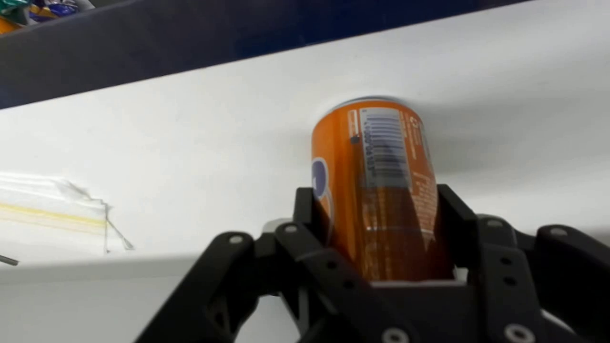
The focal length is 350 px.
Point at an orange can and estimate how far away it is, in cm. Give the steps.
Pixel: (377, 147)
Edge pixels: (320, 206), (435, 182)
Size in the image = sqrt((435 - 320)^2 + (206 - 182)^2) = 117 px
True size: about 4.9 cm
Depth = focal length * true size / size in the image = 350 * 4.9 / 117 = 14.7 cm
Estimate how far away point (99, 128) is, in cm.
18.6
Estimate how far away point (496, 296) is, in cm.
8.1
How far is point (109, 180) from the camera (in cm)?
23.7
